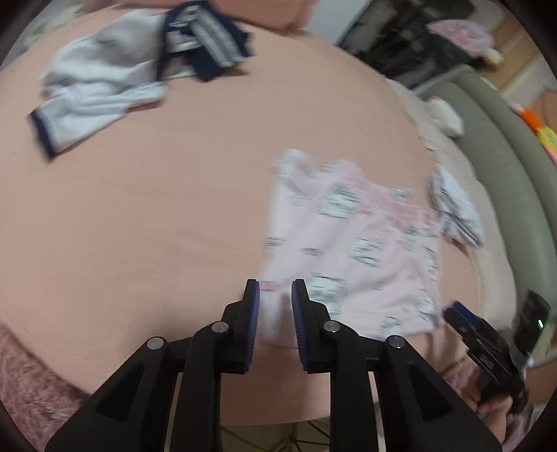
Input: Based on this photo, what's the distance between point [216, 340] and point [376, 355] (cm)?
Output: Around 6 centimeters.
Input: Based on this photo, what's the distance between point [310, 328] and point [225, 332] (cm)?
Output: Around 3 centimeters.
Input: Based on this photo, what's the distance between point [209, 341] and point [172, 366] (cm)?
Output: Around 2 centimeters.
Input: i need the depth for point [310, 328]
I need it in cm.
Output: That's 8 centimeters.
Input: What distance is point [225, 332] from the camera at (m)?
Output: Around 0.07 meters.
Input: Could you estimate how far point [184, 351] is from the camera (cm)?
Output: About 7 centimeters.
